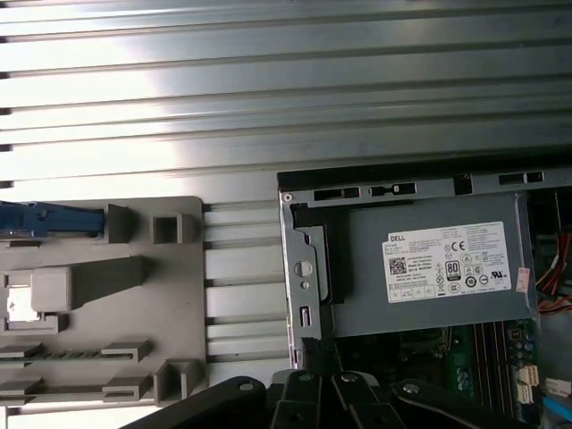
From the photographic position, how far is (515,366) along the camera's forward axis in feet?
1.15

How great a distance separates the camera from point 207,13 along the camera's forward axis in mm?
381

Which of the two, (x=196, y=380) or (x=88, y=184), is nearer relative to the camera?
(x=196, y=380)

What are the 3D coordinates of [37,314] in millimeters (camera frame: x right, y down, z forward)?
(-248, 95, 349)

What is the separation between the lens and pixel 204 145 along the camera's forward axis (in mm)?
376

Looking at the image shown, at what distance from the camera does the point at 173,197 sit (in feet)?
1.21

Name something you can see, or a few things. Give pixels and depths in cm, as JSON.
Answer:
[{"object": "power supply", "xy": [430, 268], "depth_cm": 21.6}, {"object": "grey fixture", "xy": [170, 295], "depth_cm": 36.5}, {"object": "desk", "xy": [268, 89], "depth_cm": 37.9}, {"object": "disk", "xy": [54, 221], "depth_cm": 25.8}]

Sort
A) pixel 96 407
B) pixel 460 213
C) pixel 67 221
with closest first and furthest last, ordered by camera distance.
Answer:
pixel 460 213, pixel 67 221, pixel 96 407

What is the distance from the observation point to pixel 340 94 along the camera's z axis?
1.244 feet

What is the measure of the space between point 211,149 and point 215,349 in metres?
0.21

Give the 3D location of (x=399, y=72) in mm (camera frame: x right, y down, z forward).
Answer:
(123, -158, 380)

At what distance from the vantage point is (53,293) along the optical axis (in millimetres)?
226

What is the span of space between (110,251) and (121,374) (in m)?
0.13

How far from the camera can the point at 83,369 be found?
0.36m

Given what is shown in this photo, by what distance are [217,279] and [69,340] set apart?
6.49 inches

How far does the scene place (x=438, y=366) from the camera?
0.35 meters

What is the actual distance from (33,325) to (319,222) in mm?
327

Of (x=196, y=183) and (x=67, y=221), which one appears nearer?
(x=67, y=221)
